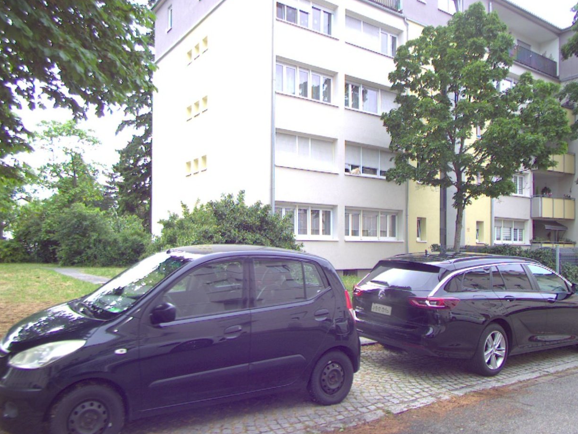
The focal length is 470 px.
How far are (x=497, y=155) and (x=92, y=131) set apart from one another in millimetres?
31772

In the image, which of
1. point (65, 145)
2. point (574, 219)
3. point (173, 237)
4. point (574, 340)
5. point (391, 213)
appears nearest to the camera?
point (574, 340)

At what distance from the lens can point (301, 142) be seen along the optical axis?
19.6 metres

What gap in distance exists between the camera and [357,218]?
2143 cm

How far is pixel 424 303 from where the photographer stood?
574 centimetres

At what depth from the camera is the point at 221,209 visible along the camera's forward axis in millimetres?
15724

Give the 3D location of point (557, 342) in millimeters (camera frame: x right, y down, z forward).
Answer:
(4406, 1983, 7903)

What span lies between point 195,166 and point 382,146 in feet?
29.3

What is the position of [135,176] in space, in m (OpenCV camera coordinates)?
(-15.75, -4.00, 47.10)

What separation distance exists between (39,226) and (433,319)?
119 ft

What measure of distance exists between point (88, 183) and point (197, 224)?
25.1 meters

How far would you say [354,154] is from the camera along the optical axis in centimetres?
2137

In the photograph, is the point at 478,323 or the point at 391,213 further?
the point at 391,213

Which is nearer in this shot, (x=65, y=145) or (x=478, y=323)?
(x=478, y=323)

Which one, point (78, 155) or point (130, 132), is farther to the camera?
point (130, 132)

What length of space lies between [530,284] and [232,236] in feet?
32.1

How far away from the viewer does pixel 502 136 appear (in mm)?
16845

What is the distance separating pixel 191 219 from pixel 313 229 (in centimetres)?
596

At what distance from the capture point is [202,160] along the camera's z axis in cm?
2264

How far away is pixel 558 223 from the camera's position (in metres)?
30.6

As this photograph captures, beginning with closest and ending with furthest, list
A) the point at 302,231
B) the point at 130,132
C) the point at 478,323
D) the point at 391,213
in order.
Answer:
the point at 478,323, the point at 302,231, the point at 391,213, the point at 130,132

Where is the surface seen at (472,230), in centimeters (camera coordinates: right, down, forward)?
(995, 74, 2614)

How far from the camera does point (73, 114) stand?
8787 millimetres
